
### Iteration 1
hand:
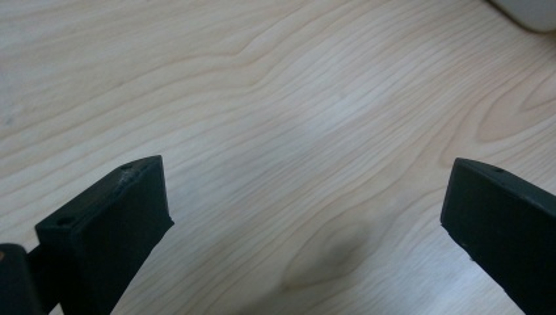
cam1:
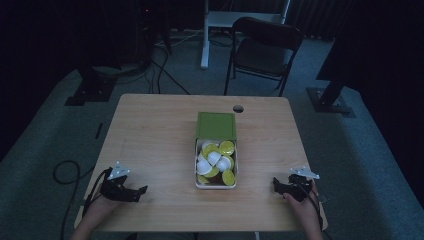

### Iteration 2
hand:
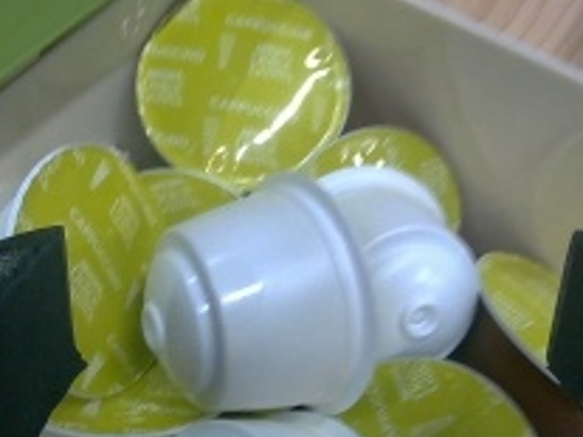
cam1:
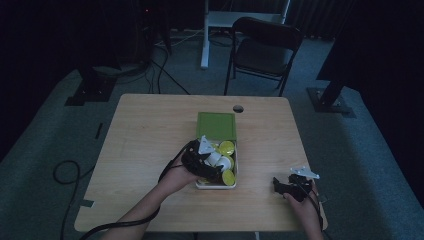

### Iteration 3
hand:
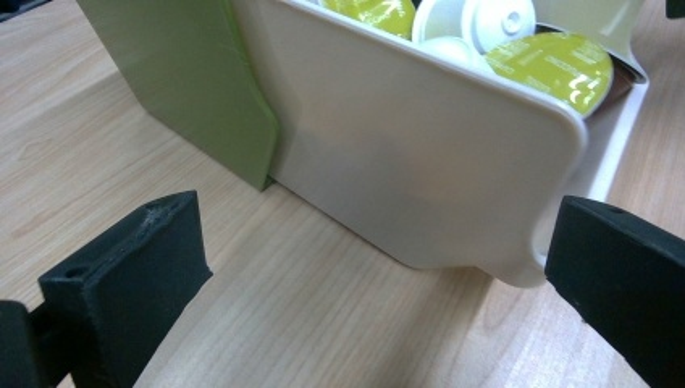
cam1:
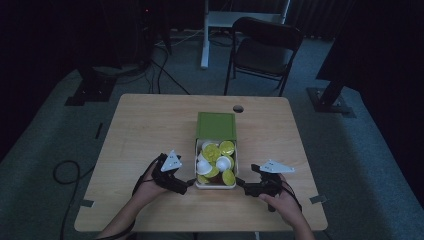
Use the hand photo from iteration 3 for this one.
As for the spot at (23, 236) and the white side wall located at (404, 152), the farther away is the spot at (23, 236).
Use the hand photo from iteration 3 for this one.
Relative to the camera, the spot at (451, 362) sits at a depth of 0.145 m.
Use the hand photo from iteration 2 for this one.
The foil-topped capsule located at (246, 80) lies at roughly 0.151 m from the camera.
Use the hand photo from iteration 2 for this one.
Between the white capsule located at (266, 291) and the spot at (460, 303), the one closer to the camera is the white capsule located at (266, 291).
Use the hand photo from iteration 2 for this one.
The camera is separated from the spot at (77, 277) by 0.118 m.
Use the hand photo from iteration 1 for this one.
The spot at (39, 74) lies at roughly 0.155 m from the camera.
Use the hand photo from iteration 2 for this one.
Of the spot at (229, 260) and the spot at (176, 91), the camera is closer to the spot at (229, 260).
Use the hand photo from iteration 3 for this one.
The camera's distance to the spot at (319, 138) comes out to 0.135 m.
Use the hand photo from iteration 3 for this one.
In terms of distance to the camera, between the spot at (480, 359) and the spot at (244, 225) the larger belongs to the spot at (244, 225).
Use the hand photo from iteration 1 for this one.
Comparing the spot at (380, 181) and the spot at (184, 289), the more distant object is the spot at (380, 181).
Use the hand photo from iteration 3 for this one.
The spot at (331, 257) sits 0.175 m from the camera.
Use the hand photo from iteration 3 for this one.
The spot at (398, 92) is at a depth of 0.092 m.
